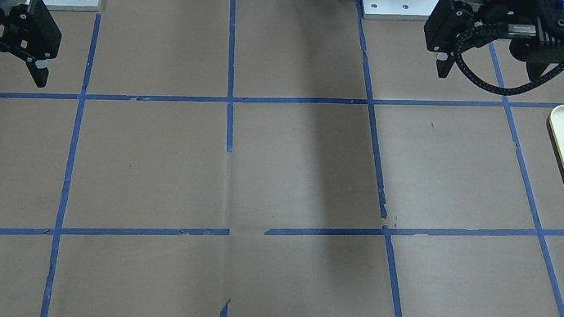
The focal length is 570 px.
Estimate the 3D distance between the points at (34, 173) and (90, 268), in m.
0.185
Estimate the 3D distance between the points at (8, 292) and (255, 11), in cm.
63.1
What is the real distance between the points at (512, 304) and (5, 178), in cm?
77.9
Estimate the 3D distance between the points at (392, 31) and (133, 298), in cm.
65.1
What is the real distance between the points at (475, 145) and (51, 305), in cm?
69.7
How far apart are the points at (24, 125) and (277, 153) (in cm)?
41.5
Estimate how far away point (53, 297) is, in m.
0.794
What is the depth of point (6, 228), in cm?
83.6
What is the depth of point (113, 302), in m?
0.794
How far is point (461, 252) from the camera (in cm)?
85.6
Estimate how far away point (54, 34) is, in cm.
51.3
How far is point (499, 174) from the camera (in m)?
0.922
